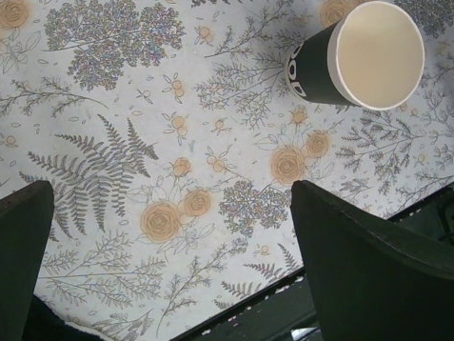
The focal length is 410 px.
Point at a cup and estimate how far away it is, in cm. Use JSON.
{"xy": [355, 67], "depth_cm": 38.0}
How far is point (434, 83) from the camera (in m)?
0.48
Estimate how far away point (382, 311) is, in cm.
8.4
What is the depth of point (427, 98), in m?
0.48
